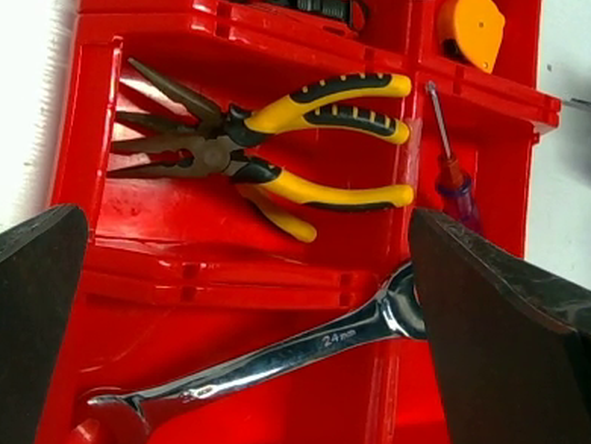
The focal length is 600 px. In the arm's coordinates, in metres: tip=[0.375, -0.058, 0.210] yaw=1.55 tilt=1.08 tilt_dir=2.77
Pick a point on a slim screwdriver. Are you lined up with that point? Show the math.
Slim screwdriver: pixel (453, 185)
Going straight down, the gripper lands at: (60, 214)
Offset right in the picture ≈ 0.232 m
Offset up in the picture ≈ 0.019 m
Picture right, in the arm's axes = (cos(yaw), sin(yaw)) = (cos(1.55), sin(1.55)) = (0.021, 1.000)
Picture up, in the arm's axes = (-sin(yaw), cos(yaw)) = (-1.000, 0.021)
Move = offset right × picture right + offset up × picture up = 0.232 × (0.021, 1.000) + 0.019 × (-1.000, 0.021) = (-0.014, 0.232) m
Goal = tip + move = (0.375, -0.058) + (-0.014, 0.232) = (0.361, 0.174) m
Length of the move = √((-0.014)² + 0.232²) = 0.232 m
Lined up (within 0.02 m)? 0.232 ≥ 0.02, so no
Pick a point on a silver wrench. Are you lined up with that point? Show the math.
Silver wrench: pixel (117, 420)
Going straight down, the gripper lands at: (60, 214)
Offset right in the picture ≈ 0.027 m
Offset up in the picture ≈ -0.105 m
Picture right, in the arm's axes = (cos(yaw), sin(yaw)) = (cos(1.55), sin(1.55)) = (0.021, 1.000)
Picture up, in the arm's axes = (-sin(yaw), cos(yaw)) = (-1.000, 0.021)
Move = offset right × picture right + offset up × picture up = 0.027 × (0.021, 1.000) + (-0.105) × (-1.000, 0.021) = (0.106, 0.025) m
Goal = tip + move = (0.375, -0.058) + (0.106, 0.025) = (0.481, -0.033) m
Length of the move = √(0.106² + 0.025²) = 0.109 m
Lined up (within 0.02 m)? 0.109 ≥ 0.02, so no
